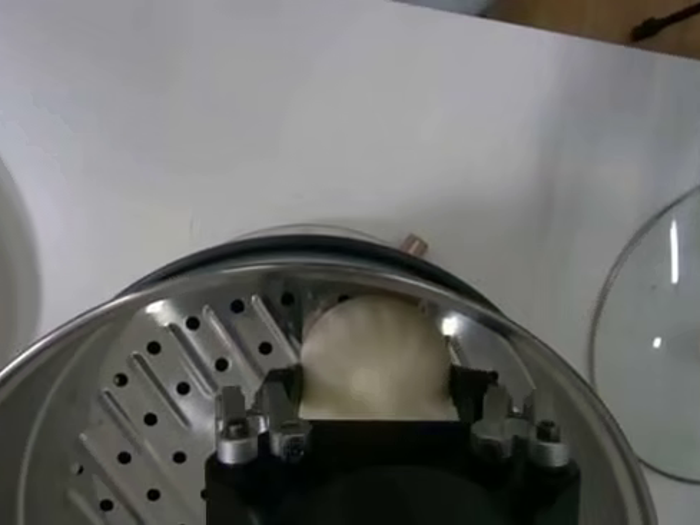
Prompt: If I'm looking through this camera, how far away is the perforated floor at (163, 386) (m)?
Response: 0.234

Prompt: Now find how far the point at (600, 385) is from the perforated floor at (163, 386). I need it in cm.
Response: 36.4

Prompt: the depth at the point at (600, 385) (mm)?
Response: 410

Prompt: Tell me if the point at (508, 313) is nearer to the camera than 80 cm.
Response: Yes.

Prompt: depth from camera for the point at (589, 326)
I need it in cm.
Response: 40.3

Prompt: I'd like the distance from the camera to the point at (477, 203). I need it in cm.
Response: 37.9

